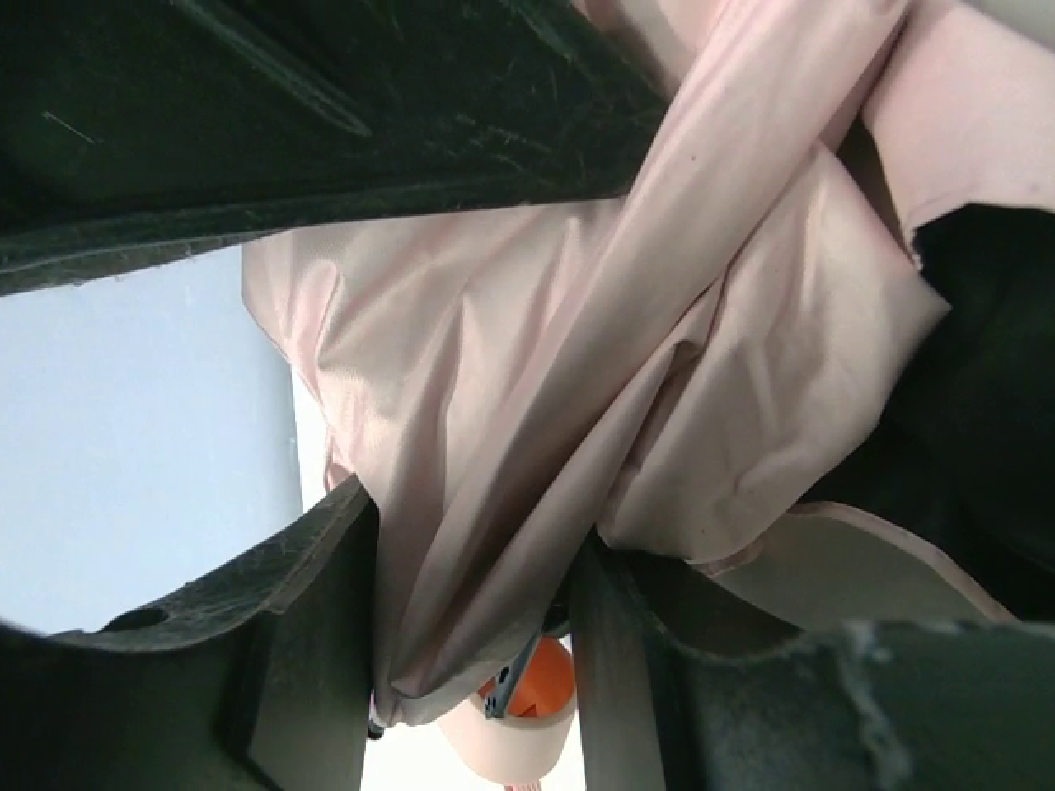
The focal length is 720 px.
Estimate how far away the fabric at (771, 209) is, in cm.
8.9
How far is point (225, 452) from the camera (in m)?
0.584
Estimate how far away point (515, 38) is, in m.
0.085
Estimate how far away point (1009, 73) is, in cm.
7.5
